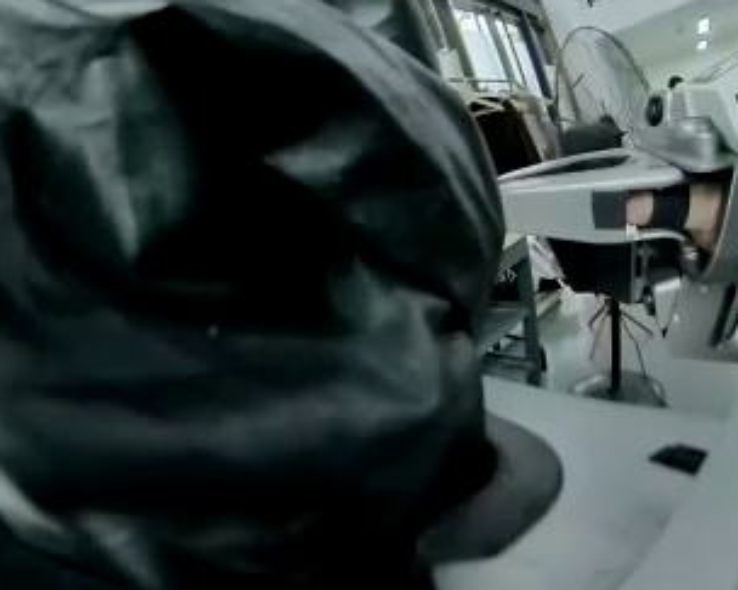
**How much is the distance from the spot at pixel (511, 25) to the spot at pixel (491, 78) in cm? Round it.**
112

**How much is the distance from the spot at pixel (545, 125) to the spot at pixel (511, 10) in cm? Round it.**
233

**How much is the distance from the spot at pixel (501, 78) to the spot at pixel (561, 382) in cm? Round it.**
254

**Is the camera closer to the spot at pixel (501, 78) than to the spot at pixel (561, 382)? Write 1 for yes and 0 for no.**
0

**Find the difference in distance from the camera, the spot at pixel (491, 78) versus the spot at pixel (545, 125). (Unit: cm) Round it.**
78

